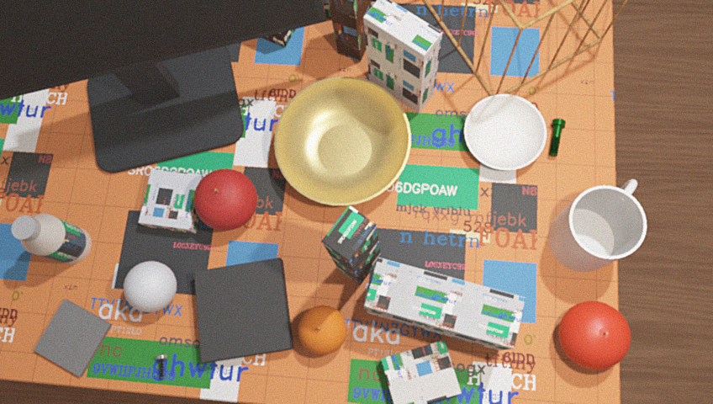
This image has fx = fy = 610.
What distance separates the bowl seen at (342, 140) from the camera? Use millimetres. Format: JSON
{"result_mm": 878}
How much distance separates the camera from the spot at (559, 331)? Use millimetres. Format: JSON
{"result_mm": 760}
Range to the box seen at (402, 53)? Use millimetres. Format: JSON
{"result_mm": 751}
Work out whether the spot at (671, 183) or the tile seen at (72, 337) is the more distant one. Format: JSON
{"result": "spot at (671, 183)"}
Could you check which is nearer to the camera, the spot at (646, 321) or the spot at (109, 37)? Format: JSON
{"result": "spot at (109, 37)"}
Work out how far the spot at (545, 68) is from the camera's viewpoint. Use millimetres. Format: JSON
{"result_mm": 891}
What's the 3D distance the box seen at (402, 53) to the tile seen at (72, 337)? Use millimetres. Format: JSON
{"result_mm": 576}
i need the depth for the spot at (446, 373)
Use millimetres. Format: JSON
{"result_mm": 765}
